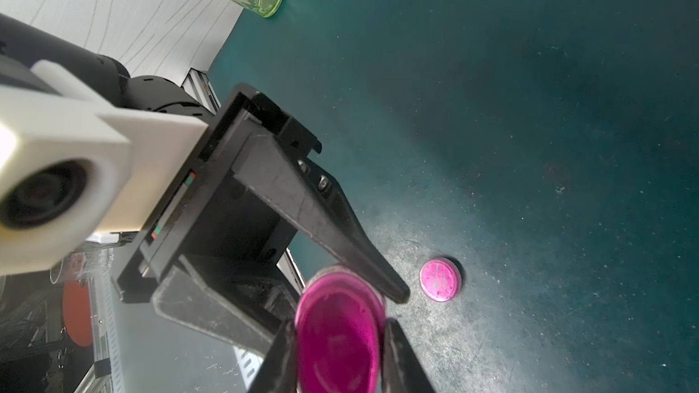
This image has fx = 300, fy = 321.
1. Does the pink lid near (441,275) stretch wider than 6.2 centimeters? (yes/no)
No
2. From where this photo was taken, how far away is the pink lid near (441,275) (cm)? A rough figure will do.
The camera is 26 centimeters from the pink lid near (441,275).
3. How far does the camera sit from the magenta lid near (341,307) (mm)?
It's 91 millimeters away.
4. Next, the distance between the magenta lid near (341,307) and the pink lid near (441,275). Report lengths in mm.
About 201 millimeters apart.
